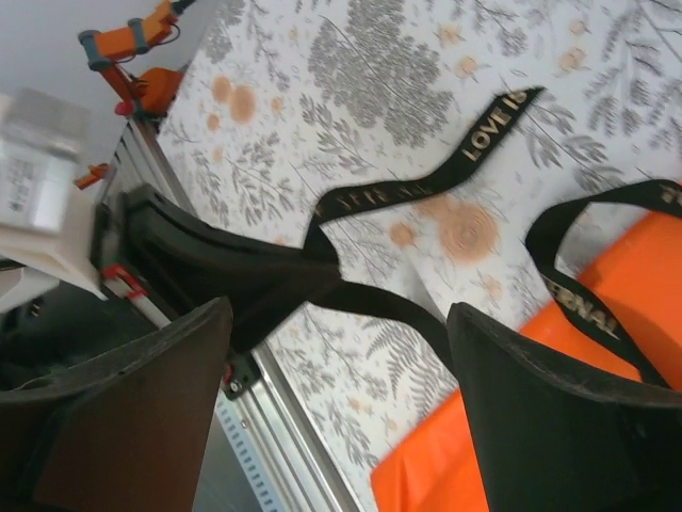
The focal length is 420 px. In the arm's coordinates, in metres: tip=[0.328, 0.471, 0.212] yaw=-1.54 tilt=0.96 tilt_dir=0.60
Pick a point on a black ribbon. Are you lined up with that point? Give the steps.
Black ribbon: pixel (593, 319)
Spot straight below the gripper: (503, 259)
Error right in the image ≈ 0.063 m
Error up in the image ≈ -0.026 m
Image right, in the arm's axes = (cos(yaw), sin(yaw)) = (cos(-1.54), sin(-1.54)) = (0.031, -1.000)
Image up, in the arm's axes = (-sin(yaw), cos(yaw)) = (1.000, 0.031)
Move = error right * image right + error up * image up = 0.063 * (0.031, -1.000) + (-0.026) * (1.000, 0.031) = (-0.024, -0.064) m
Target = tip + move = (0.328, 0.471) + (-0.024, -0.064) = (0.304, 0.407) m
Length of the move = sqrt((-0.024)^2 + (-0.064)^2) = 0.068 m
Lined up (within 0.02 m)? 0.068 >= 0.02, so no
